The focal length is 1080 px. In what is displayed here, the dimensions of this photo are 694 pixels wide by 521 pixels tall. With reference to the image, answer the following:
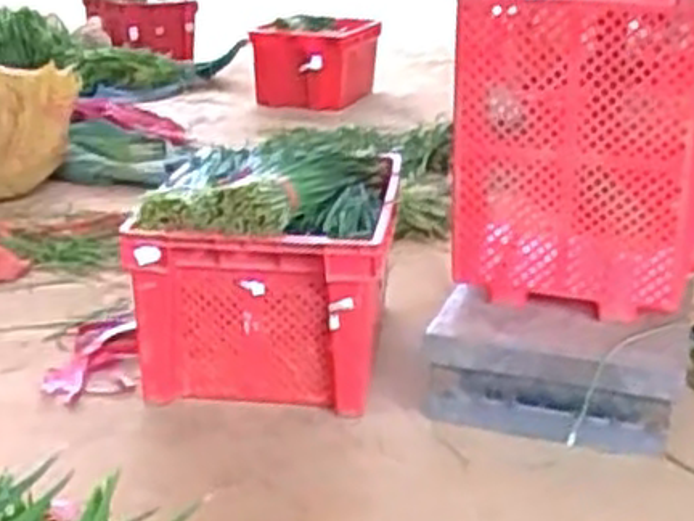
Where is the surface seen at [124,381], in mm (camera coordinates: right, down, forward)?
(-408, 222, 1990)

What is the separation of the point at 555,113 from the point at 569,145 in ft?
0.197

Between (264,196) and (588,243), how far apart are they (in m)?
0.548

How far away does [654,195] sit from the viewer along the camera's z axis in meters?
1.715

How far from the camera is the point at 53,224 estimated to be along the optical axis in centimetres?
288.1

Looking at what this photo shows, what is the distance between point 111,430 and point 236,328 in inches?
10.54

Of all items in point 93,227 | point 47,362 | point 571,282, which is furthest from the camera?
point 93,227

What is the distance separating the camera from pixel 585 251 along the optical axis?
1.820m

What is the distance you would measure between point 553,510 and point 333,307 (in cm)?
47.0

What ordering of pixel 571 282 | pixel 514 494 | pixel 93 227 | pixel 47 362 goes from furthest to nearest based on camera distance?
pixel 93 227 → pixel 47 362 → pixel 571 282 → pixel 514 494

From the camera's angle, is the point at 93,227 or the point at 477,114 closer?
the point at 477,114

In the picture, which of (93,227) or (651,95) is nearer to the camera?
(651,95)

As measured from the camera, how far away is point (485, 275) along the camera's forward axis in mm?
1923

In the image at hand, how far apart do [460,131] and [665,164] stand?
34.2 centimetres

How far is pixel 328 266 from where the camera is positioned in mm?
1741

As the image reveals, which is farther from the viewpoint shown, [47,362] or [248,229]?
[47,362]

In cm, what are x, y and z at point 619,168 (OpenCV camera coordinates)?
(43.4, -14.7, 172.4)

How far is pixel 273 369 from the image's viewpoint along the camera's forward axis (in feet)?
6.152

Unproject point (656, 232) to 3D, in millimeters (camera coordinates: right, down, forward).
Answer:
(503, -46, 1765)

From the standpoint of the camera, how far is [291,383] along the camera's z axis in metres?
1.871

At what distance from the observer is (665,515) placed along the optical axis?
60.71 inches

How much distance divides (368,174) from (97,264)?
891mm

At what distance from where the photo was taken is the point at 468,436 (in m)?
1.767
